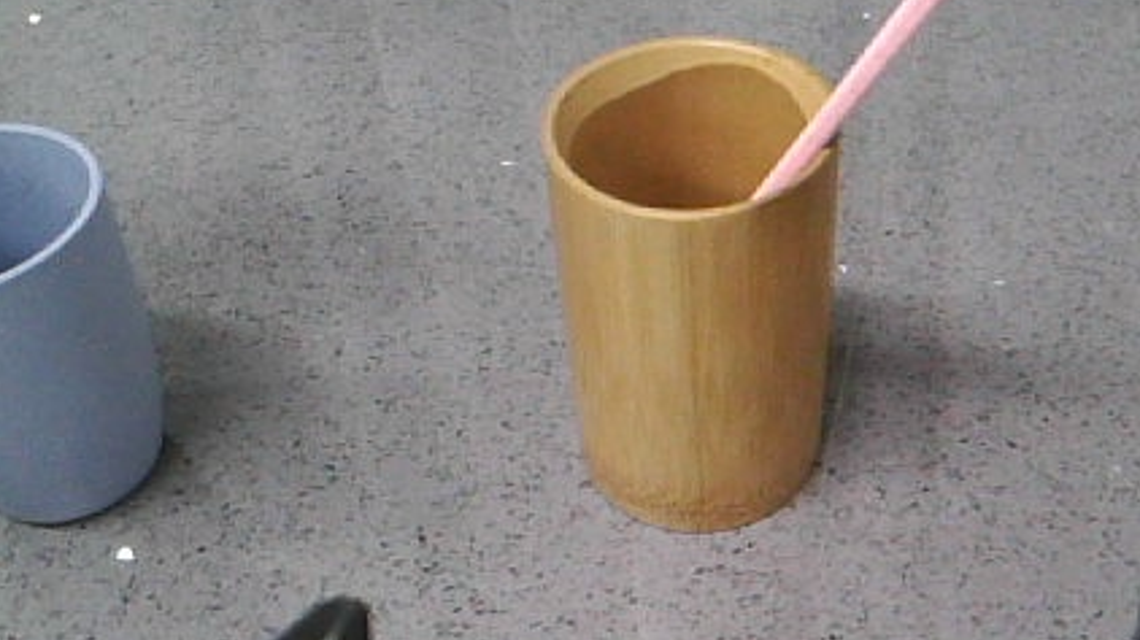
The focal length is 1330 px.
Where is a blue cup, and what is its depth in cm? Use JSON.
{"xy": [28, 379], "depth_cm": 35.8}
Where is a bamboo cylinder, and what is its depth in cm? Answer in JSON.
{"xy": [698, 295], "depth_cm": 33.9}
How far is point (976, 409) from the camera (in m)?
0.45
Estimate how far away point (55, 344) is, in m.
0.36
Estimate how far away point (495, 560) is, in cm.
40.5
